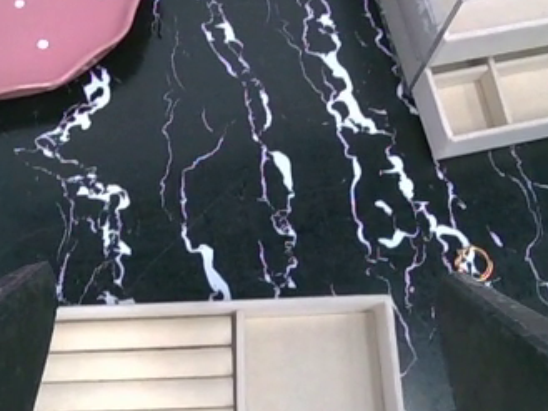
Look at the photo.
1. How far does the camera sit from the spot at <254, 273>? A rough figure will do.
37 centimeters
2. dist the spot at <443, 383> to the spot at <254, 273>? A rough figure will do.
12 centimeters
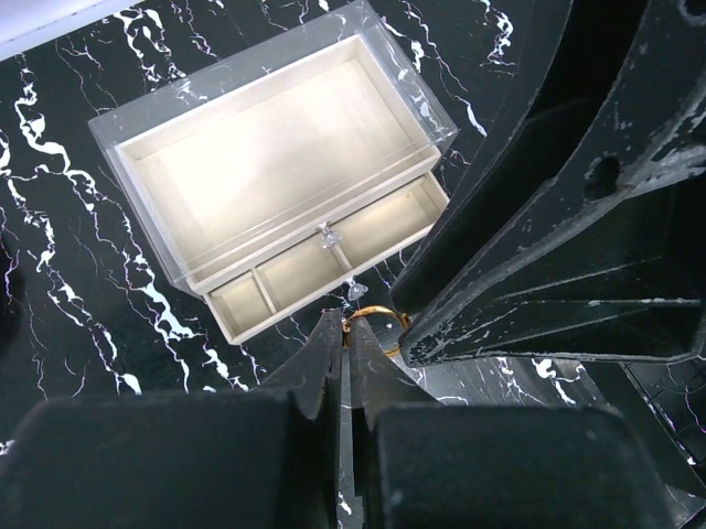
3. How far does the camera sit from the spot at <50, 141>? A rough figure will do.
40 centimeters
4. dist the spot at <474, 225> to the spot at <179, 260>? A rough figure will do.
25 centimeters
